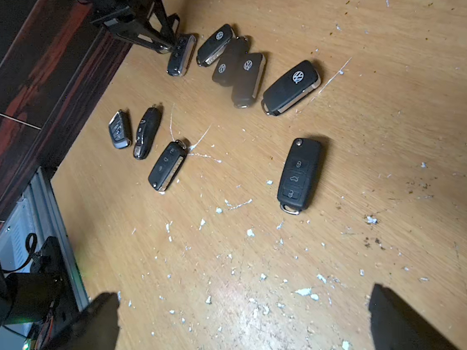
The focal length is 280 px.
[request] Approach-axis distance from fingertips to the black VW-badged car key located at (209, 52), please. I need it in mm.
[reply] 357 millimeters.
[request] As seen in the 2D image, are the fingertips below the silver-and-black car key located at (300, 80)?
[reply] Yep.
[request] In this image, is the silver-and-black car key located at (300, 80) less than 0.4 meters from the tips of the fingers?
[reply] Yep.
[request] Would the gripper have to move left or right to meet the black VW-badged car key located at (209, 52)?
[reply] Left.
